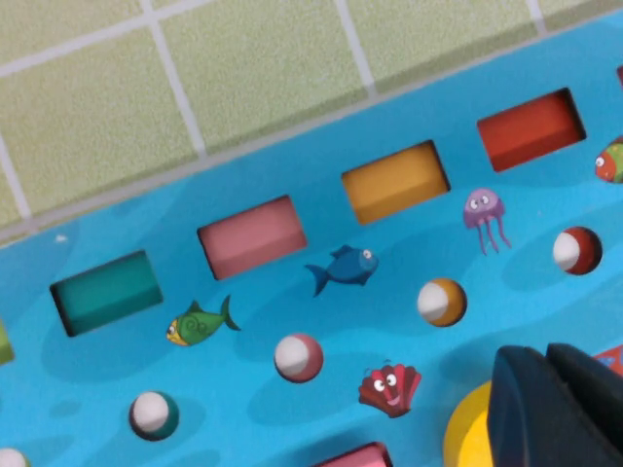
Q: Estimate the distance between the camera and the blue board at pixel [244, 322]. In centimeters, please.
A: Approximately 14.7cm.
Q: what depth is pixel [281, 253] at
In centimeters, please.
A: Approximately 15.1cm.
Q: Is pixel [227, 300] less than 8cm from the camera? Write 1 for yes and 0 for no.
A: 0
